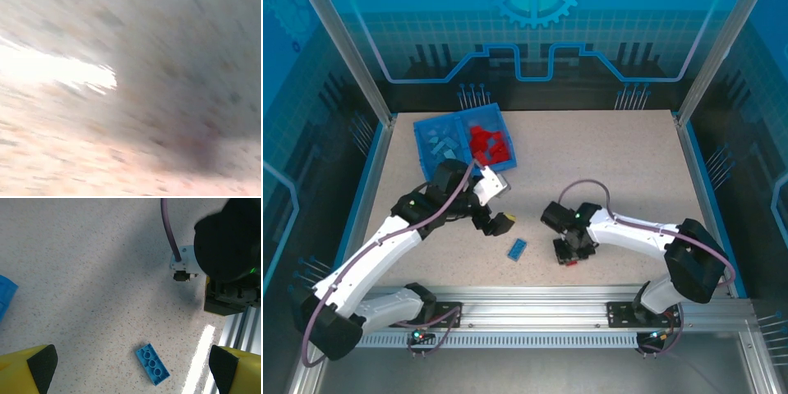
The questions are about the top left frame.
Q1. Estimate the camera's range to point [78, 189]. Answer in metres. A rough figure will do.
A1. 0.13 metres

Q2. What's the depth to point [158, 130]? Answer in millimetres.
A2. 114 millimetres

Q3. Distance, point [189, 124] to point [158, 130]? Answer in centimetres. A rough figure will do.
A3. 1 centimetre

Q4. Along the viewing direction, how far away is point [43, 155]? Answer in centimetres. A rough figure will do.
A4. 13 centimetres

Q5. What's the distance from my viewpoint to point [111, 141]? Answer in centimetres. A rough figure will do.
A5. 12 centimetres

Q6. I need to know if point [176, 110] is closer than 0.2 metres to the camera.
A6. yes

